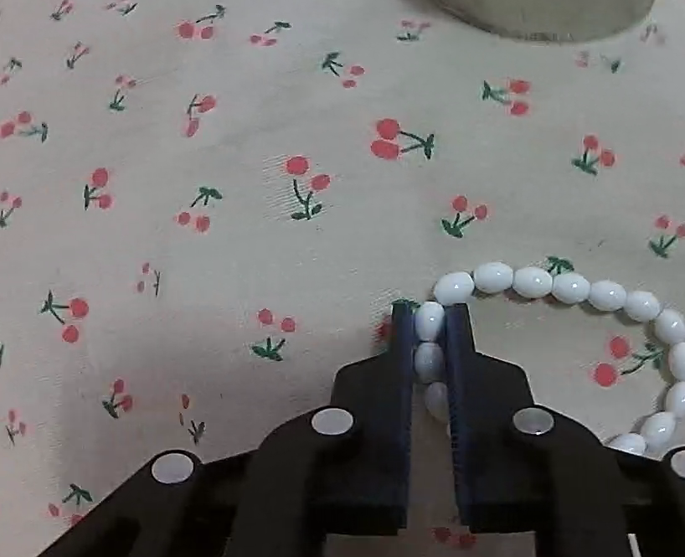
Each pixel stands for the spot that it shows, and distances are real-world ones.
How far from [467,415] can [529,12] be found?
0.124m

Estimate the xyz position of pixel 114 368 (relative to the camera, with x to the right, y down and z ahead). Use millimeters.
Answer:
(-65, 27, 136)

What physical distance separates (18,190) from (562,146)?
18.0 centimetres

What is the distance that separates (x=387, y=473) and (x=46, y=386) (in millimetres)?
114

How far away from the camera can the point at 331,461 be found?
7.9 cm

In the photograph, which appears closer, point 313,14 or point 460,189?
point 460,189

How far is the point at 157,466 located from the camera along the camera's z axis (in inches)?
2.97

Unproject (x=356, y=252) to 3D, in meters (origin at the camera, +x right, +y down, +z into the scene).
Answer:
(0.003, -0.007, 0.130)

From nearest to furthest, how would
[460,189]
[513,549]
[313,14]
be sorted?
[513,549]
[460,189]
[313,14]

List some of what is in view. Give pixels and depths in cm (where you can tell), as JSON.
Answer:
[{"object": "sheet", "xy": [88, 146], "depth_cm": 15.7}, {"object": "white bead bracelet", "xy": [600, 306]}]

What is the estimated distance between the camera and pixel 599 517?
0.058 m

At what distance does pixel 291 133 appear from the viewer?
143mm

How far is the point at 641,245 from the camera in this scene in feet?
0.386

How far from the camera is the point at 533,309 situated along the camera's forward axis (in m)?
0.121

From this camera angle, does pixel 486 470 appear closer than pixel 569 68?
Yes

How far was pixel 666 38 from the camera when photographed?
0.445 ft

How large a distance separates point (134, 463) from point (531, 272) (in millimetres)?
116

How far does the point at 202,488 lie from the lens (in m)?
0.075
